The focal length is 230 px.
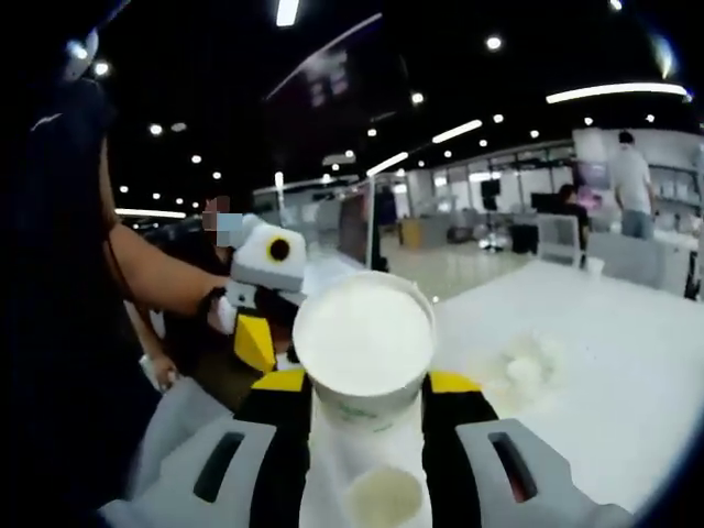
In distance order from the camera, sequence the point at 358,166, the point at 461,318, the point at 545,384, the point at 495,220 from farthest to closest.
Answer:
the point at 358,166
the point at 495,220
the point at 461,318
the point at 545,384

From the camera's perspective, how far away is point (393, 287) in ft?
0.315

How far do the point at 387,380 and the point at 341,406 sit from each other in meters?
0.024

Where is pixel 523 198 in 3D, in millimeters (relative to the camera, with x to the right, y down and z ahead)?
(3537, -1510, 4072)

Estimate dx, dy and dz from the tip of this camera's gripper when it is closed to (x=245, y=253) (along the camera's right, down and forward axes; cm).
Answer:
(-12.9, -6.9, 8.7)

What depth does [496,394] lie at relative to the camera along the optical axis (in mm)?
228

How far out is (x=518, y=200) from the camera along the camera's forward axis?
13.610 ft

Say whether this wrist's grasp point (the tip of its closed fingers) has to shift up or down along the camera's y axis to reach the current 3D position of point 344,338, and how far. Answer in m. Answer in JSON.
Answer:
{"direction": "up", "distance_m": 0.030}

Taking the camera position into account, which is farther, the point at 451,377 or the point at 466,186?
the point at 466,186

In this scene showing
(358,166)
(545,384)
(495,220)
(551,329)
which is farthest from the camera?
(358,166)

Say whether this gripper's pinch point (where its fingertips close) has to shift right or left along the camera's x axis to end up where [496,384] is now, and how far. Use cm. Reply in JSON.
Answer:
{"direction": "right", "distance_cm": 16.7}

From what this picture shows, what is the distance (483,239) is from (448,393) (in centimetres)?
518.6

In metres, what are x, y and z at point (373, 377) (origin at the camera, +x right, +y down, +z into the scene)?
(0.004, 0.037, 0.072)

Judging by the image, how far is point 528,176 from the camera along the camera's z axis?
3871mm

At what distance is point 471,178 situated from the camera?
477.6 cm

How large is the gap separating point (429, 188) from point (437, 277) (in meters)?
3.051

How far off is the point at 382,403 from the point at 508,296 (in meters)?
0.752

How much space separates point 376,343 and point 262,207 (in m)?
6.345

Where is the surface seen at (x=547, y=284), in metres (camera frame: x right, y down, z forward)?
(0.687, 0.064, 0.663)

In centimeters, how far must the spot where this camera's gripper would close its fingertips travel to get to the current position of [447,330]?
48.4

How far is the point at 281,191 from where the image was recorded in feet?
18.583

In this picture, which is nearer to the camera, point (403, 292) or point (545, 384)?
point (403, 292)

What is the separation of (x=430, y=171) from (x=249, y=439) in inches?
240.64

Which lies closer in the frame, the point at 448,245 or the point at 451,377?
the point at 451,377

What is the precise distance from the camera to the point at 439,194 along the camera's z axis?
532.6 cm

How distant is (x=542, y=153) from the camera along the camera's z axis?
11.282ft

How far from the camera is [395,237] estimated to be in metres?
5.606
